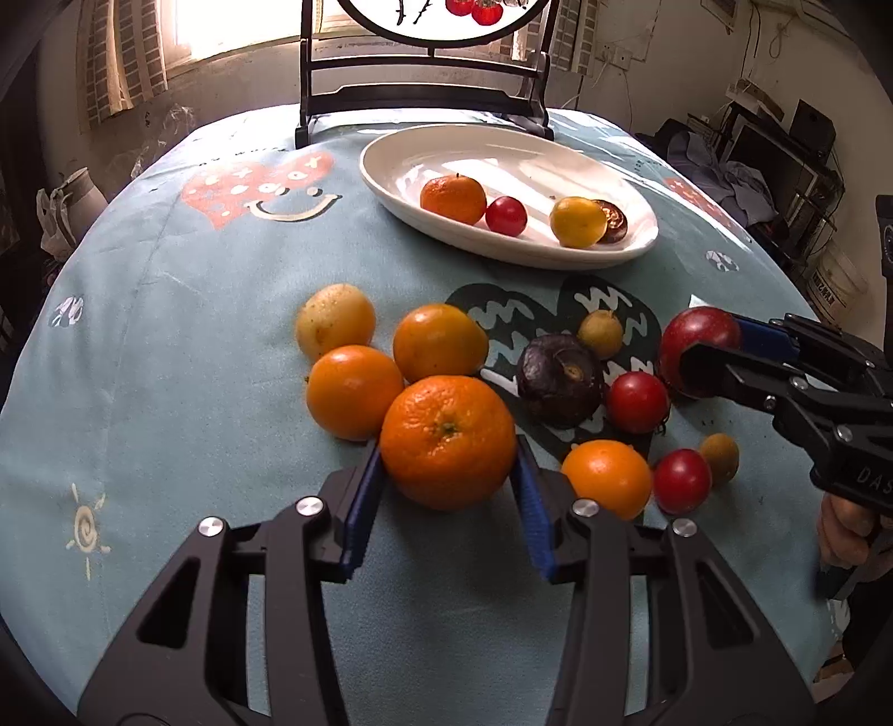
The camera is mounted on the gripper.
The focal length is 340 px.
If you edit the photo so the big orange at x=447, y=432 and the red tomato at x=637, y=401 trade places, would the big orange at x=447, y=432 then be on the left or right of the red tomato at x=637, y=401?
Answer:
right
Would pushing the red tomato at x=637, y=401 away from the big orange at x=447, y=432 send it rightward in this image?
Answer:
yes
